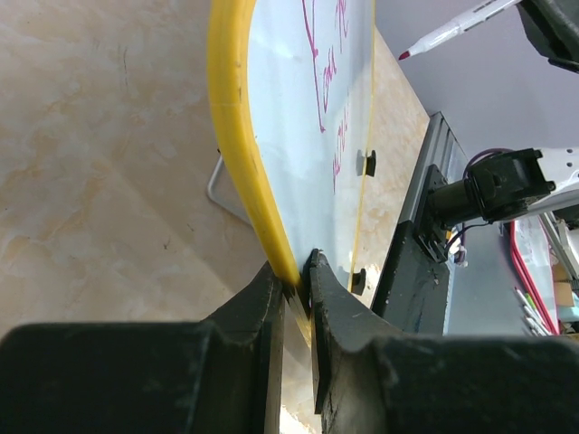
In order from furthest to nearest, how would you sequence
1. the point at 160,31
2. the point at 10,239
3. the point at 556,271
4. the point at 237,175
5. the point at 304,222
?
the point at 556,271
the point at 160,31
the point at 10,239
the point at 304,222
the point at 237,175

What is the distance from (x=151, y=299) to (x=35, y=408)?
195 mm

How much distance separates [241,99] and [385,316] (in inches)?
14.03

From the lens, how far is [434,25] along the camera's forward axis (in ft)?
2.14

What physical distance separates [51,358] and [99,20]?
277 millimetres

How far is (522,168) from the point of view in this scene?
453 mm

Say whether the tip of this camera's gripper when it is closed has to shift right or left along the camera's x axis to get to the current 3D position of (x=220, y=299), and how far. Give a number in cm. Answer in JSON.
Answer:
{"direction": "left", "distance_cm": 5.2}

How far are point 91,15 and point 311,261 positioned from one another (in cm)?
23.1

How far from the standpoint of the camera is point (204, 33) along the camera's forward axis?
0.31 m

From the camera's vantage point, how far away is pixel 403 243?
457 mm

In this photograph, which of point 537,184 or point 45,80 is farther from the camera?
point 537,184

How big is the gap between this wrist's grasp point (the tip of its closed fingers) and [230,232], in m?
0.13

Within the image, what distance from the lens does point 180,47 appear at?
0.28m

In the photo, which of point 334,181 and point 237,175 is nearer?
point 237,175

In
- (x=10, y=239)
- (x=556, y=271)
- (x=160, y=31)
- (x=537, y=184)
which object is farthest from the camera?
(x=556, y=271)

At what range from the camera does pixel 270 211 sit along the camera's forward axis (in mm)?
84

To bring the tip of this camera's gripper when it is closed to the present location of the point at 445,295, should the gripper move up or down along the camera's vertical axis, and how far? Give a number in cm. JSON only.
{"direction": "down", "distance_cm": 9.0}

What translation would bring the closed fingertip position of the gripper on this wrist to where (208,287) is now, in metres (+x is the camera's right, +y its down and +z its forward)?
(-0.059, 0.029, 0.092)

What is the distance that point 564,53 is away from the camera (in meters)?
0.22

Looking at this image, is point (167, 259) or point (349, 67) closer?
point (349, 67)

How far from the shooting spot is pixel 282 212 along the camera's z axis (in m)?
0.10

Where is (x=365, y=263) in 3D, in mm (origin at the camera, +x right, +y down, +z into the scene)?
(79, 51, 390)

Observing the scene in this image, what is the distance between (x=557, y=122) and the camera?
0.69 m

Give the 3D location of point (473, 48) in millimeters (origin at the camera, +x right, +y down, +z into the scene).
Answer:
(336, -317, 654)

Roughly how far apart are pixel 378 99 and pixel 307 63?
482mm

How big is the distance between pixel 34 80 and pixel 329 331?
0.22m

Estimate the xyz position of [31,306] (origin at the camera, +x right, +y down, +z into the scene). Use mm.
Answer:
(-127, 43, 168)
